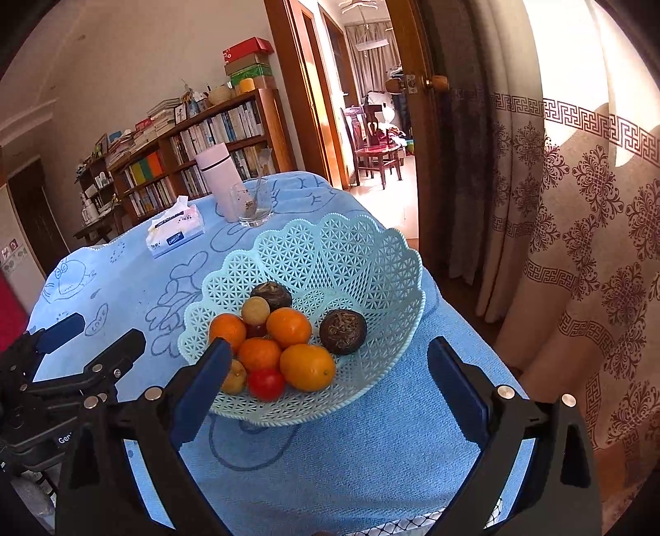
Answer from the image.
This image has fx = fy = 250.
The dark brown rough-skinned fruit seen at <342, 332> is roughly 3.7 centimetres across.
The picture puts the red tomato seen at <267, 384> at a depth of 16.1 centimetres.
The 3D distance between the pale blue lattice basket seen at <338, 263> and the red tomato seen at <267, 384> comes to 14.7 centimetres.
